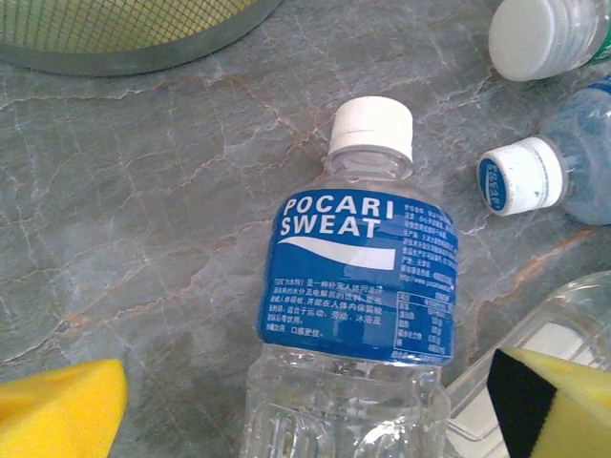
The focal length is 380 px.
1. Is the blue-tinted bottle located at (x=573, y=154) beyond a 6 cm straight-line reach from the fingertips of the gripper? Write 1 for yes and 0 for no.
1
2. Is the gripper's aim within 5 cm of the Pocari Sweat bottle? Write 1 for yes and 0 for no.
1
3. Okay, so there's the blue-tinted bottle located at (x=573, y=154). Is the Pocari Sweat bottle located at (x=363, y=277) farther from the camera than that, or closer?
closer
